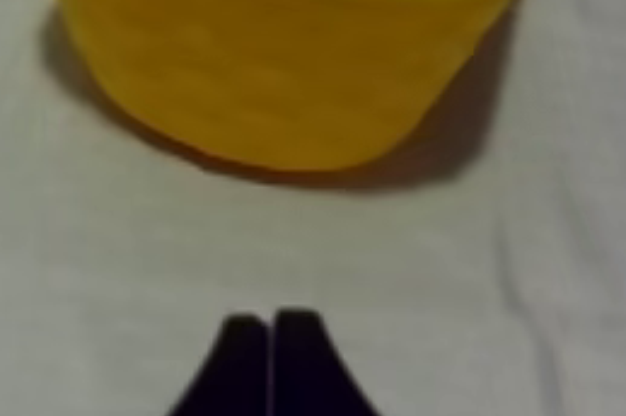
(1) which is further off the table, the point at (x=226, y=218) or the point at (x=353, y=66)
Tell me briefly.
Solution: Of the point at (x=226, y=218) and the point at (x=353, y=66), the point at (x=353, y=66) is higher.
